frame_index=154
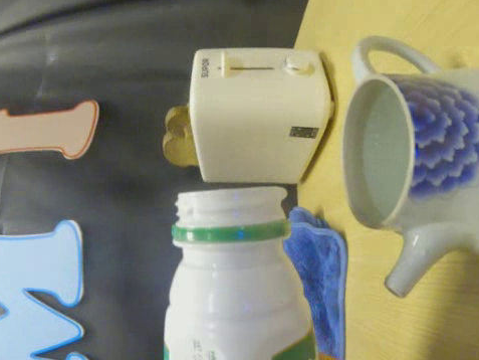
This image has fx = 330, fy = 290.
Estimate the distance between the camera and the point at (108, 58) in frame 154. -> 69.9 cm
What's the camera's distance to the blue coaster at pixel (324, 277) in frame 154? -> 34.9 cm
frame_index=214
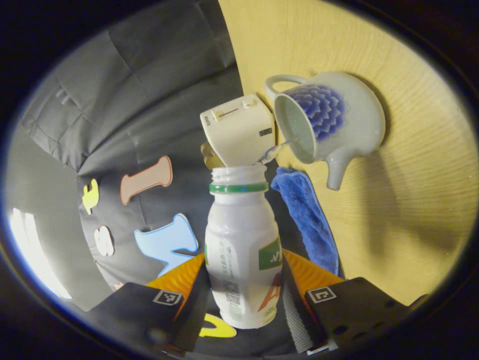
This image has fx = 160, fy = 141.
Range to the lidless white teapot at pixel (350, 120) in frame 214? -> 7.9 cm
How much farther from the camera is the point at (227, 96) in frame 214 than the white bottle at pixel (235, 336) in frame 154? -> 59.3 cm
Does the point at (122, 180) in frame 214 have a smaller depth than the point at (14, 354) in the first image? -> no
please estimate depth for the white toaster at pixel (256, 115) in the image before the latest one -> 37.8 cm
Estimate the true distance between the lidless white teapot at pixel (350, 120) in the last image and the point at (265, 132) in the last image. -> 32.0 cm
